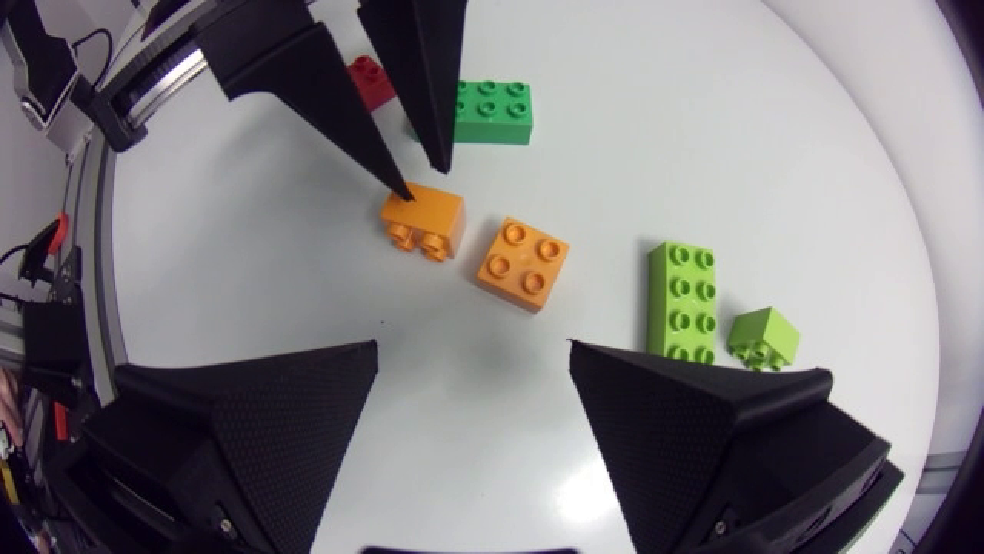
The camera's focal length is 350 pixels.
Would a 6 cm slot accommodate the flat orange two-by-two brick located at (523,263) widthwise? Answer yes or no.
yes
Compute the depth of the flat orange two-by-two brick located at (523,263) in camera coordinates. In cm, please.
I'd say 14.9 cm.
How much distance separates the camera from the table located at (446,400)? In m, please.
Its depth is about 0.150 m.
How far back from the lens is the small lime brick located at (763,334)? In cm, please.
12.8 cm from the camera.
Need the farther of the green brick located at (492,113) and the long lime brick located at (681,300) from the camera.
The green brick is further.
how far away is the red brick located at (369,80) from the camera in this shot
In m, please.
Roughly 0.182 m.
